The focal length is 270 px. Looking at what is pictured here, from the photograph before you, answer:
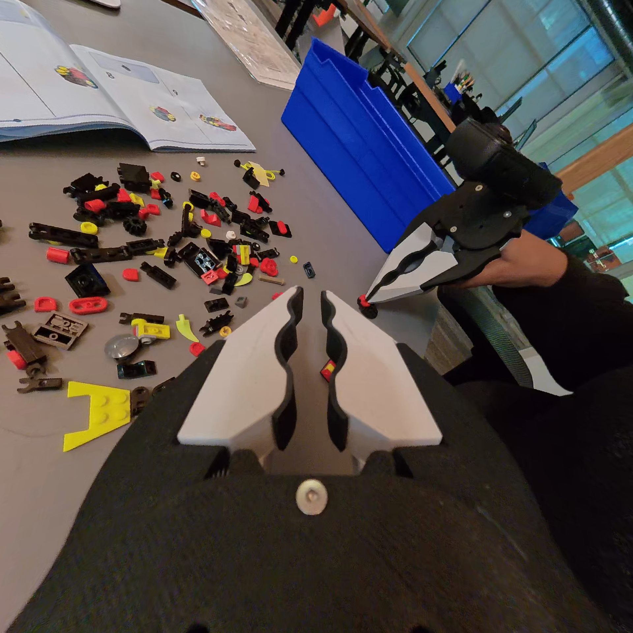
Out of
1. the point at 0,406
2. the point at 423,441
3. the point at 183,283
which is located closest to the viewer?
the point at 423,441

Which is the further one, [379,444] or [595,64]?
[595,64]

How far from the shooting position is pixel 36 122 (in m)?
0.158

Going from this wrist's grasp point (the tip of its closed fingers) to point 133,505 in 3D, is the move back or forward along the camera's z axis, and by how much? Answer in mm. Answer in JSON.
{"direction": "back", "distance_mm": 100}

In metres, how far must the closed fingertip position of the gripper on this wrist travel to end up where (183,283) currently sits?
0.103

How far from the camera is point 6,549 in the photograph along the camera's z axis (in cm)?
9.9

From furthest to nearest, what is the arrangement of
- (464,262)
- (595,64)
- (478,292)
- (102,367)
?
1. (595,64)
2. (478,292)
3. (464,262)
4. (102,367)

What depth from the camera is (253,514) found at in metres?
0.048

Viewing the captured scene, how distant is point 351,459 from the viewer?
0.697ft

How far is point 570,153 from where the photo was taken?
14.901 ft

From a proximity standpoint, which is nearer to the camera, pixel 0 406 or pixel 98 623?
pixel 98 623

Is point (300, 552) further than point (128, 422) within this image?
No

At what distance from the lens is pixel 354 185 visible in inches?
15.74

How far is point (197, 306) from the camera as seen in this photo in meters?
0.189

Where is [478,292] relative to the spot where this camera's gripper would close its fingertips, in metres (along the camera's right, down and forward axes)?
(1.864, -0.260, 2.895)

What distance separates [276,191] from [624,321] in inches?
14.58

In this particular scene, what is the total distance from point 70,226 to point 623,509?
14.84 inches

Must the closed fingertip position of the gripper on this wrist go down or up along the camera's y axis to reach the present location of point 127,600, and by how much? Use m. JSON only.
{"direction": "down", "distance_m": 0.056}

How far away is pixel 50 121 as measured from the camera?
0.163m

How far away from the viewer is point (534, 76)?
192.58 inches

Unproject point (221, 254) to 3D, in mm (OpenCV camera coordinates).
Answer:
(-78, -51, 219)

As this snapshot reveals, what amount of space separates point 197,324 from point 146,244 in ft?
0.211

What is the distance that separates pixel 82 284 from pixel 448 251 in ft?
1.020

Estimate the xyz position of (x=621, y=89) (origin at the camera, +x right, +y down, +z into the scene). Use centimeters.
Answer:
(454.8, -339.2, 396.3)

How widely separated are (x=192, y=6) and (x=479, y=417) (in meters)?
0.632

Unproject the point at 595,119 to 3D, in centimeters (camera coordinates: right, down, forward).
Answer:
(462.2, -327.2, 440.3)

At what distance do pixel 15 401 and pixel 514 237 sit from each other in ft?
1.123
